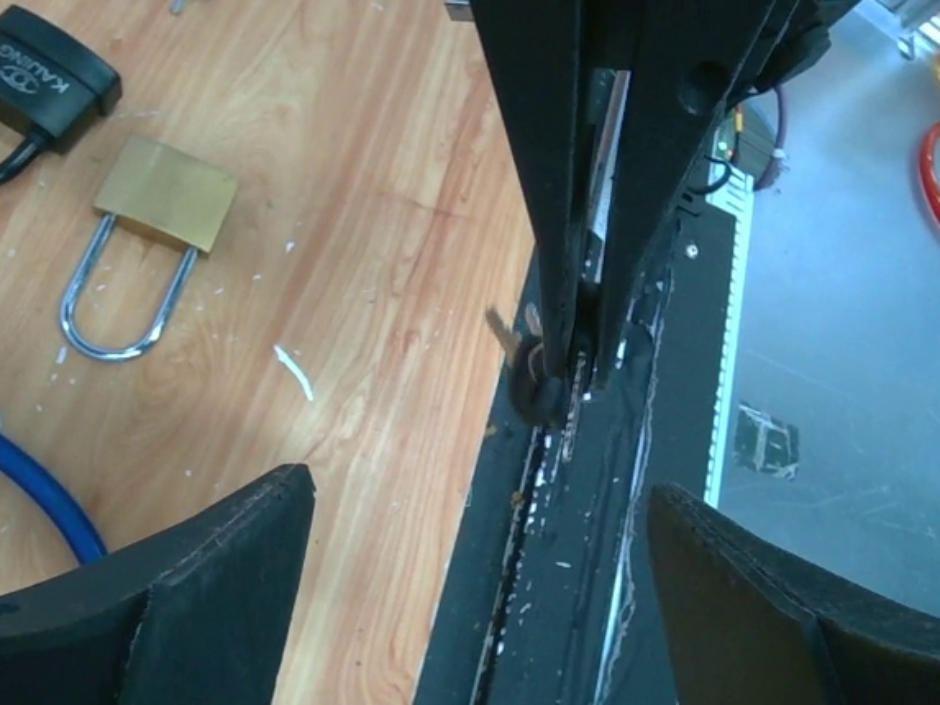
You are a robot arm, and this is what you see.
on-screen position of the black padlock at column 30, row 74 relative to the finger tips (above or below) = above
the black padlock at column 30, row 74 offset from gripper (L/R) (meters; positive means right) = -0.215
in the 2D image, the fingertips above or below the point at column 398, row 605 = above
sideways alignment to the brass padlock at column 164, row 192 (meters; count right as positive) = -0.160
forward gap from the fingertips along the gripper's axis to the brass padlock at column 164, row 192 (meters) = 0.219
